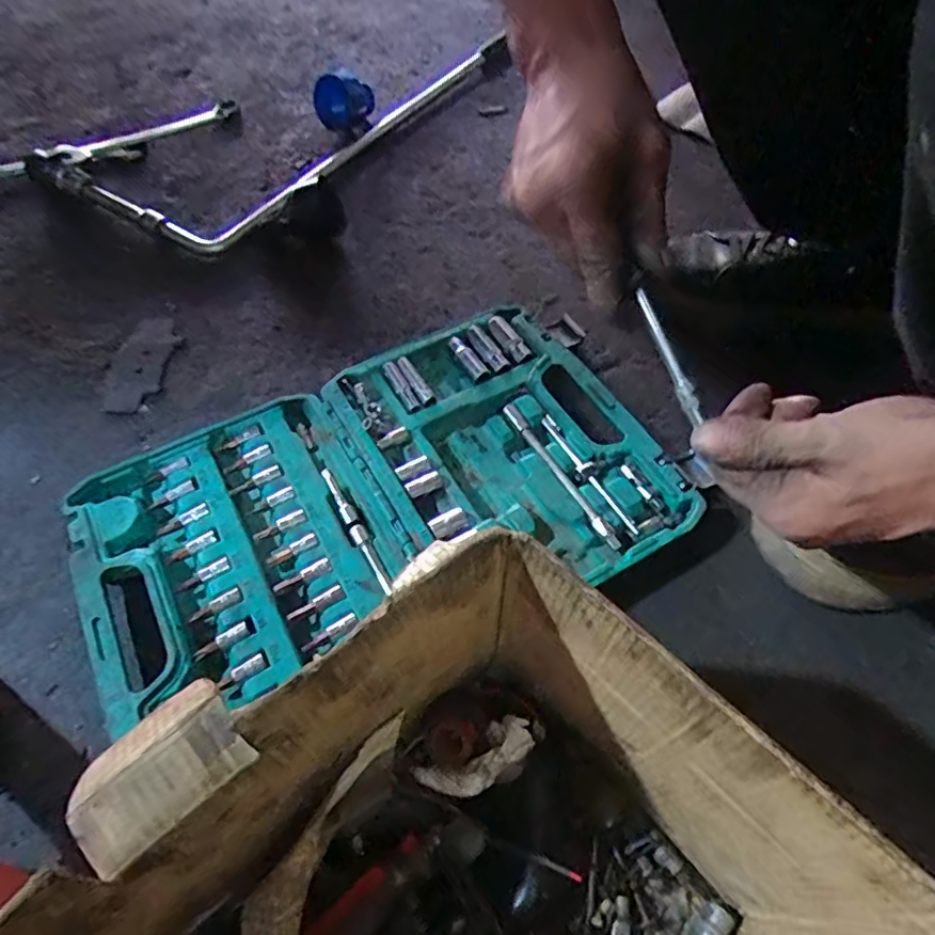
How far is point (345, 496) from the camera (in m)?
0.417
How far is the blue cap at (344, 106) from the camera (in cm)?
75.2
